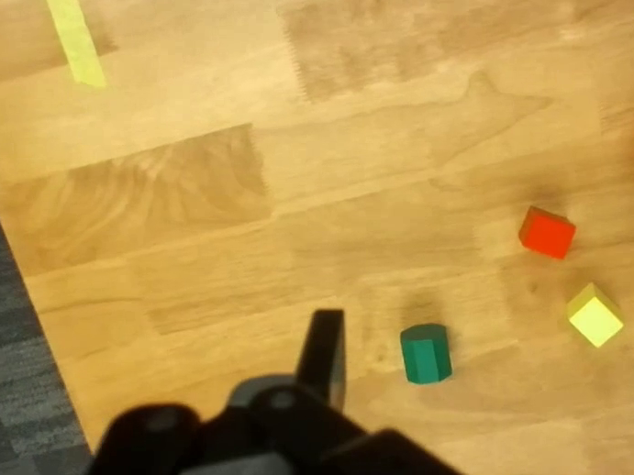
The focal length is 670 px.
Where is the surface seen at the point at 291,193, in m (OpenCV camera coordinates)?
(-0.019, -0.035, 0.548)

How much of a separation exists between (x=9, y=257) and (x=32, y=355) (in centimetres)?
20.5

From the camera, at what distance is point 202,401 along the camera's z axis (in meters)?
0.60

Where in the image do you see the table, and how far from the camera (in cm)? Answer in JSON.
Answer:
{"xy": [359, 142], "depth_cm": 53.0}

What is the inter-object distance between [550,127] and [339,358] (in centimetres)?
42.2

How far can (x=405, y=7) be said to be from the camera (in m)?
0.50

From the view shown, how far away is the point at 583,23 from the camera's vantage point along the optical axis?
1.586 feet

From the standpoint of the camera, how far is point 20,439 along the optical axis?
4.881 feet

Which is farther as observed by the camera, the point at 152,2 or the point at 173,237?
the point at 173,237

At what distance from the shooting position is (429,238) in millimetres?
538

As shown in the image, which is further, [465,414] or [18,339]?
[18,339]

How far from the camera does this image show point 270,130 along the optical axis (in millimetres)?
539

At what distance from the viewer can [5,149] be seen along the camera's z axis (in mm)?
577

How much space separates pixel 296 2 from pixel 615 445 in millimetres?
447

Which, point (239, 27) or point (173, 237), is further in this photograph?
point (173, 237)

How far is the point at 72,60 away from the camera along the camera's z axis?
552mm

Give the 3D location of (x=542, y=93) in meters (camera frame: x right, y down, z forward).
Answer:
(0.172, -0.110, 0.499)

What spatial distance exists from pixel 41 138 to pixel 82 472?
1.11 meters
